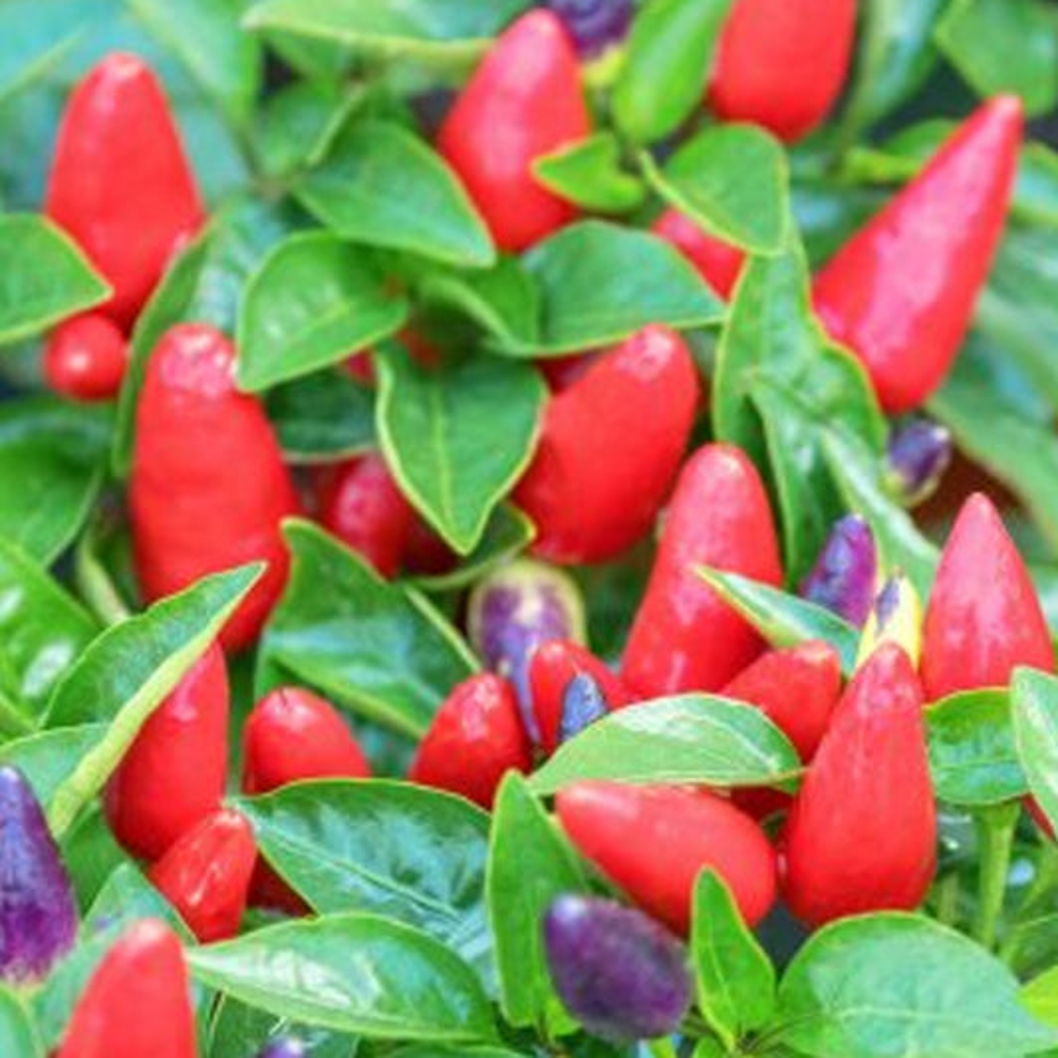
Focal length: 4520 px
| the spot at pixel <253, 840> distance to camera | 39.2 centimetres |
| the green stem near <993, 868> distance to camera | 40.1 centimetres |
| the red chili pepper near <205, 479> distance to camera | 44.8 centimetres |
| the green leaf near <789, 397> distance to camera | 44.8 centimetres |
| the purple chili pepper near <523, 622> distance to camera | 45.7 centimetres |
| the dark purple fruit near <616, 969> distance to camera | 36.1 centimetres |
